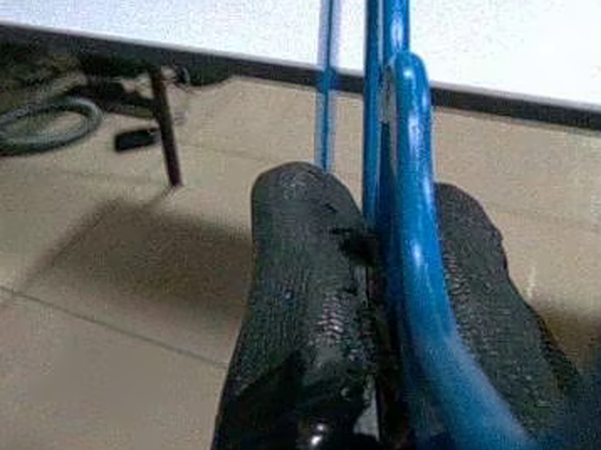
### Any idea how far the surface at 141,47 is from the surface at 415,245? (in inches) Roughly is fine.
16

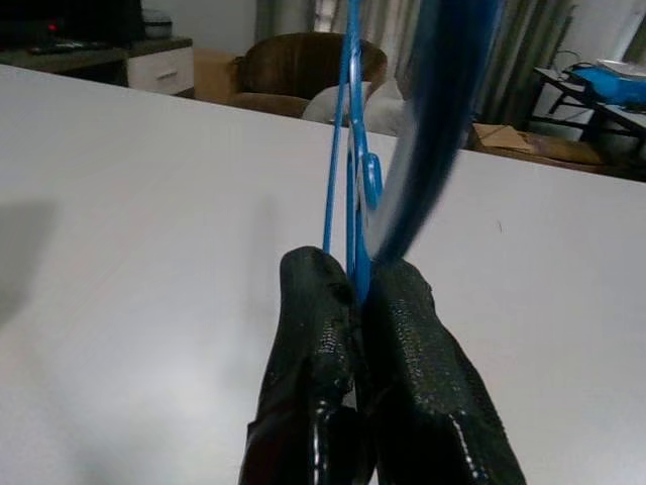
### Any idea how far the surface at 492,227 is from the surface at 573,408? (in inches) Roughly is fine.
9

